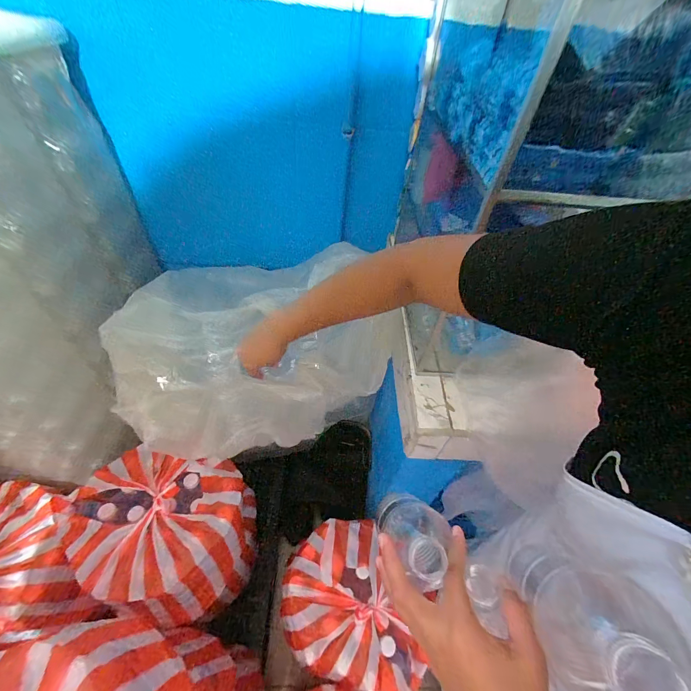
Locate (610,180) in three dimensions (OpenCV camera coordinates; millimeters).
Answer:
(272, -170, 324)

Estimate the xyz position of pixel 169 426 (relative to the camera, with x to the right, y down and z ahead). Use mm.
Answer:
(-294, 135, 527)

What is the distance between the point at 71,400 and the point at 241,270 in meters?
0.51

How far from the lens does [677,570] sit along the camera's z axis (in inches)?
7.19

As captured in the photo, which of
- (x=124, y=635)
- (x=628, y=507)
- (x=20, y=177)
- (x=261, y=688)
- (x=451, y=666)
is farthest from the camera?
(x=261, y=688)

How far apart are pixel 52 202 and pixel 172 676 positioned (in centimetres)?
82.2

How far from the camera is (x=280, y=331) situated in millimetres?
461

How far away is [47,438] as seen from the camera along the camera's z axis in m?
0.65

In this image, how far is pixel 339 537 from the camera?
2.464 ft

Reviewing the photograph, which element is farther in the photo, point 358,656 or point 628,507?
point 358,656

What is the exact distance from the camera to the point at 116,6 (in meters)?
0.56

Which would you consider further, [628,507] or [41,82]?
[41,82]

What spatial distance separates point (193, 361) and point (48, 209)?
410mm

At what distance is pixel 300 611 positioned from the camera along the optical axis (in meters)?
0.68

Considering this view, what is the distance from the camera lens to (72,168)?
2.006 ft

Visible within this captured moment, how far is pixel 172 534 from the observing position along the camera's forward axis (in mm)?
614

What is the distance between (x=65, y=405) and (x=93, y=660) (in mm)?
562

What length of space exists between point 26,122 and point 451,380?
848 millimetres

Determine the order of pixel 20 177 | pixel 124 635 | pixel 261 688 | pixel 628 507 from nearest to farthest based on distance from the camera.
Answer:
pixel 628 507, pixel 124 635, pixel 20 177, pixel 261 688

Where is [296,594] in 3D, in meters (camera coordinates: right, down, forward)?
(-0.106, 0.535, 0.678)

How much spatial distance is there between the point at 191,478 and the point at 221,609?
410 millimetres

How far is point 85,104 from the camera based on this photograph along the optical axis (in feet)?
2.15
